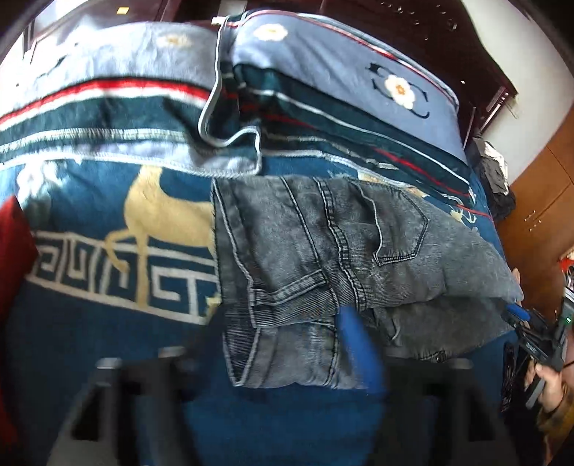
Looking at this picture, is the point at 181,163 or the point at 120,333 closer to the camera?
the point at 120,333

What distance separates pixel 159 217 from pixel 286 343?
0.166m

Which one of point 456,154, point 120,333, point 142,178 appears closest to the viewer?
point 120,333

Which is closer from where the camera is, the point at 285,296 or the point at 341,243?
the point at 285,296

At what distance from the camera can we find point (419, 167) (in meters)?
0.403

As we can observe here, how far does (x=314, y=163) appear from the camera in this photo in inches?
12.58

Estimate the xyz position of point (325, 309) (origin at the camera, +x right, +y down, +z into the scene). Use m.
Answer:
(0.030, 0.059, 0.165)

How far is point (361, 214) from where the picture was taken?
226 mm

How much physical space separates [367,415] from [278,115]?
40.5cm

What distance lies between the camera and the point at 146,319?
143 millimetres

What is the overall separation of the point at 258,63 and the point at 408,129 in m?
0.319

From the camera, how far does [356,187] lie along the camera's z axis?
0.805 feet

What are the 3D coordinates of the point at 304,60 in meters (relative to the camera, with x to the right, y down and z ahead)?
(0.030, -0.297, 0.304)

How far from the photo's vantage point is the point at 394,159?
0.392 meters

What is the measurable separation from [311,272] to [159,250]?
13.6cm

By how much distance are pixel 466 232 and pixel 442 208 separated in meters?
0.149

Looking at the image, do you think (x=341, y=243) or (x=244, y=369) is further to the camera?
(x=341, y=243)

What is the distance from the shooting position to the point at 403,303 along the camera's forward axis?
7.96 inches

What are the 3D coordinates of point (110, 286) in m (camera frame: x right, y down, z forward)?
(-0.151, 0.042, 0.144)

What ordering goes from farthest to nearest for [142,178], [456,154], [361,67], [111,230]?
[456,154] > [361,67] > [142,178] > [111,230]

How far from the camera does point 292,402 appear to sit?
14.3 centimetres

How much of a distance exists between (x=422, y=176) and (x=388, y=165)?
98 mm

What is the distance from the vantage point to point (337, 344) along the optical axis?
0.164 m
